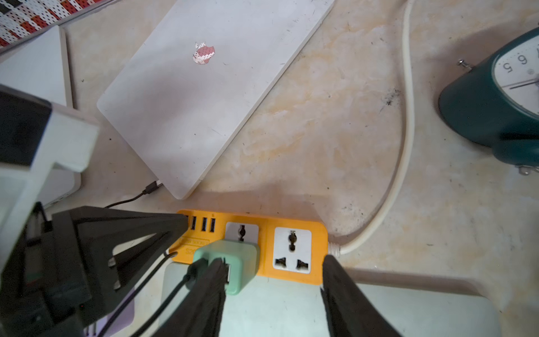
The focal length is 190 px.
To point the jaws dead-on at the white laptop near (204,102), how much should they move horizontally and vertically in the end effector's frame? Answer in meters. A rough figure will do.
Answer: left: 0.09, up: 0.05
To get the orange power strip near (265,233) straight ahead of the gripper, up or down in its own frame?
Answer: down
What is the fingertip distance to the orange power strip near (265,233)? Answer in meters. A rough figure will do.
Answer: 0.08
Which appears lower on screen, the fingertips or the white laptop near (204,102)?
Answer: the fingertips
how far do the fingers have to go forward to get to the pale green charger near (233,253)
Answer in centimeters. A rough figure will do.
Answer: 3
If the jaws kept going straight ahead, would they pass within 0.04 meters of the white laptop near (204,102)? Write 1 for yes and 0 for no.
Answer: 0
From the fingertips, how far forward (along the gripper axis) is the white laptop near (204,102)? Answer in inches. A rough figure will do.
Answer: 7
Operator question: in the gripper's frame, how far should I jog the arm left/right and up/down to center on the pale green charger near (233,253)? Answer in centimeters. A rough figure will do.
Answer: left: 3, down: 3
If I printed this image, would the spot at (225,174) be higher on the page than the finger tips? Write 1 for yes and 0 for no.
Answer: 1
